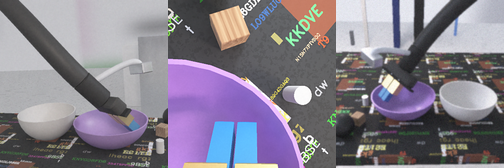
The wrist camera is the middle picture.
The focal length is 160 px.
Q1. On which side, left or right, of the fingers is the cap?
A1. right

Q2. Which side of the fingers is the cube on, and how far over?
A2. 7 millimeters left

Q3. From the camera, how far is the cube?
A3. 132 millimeters

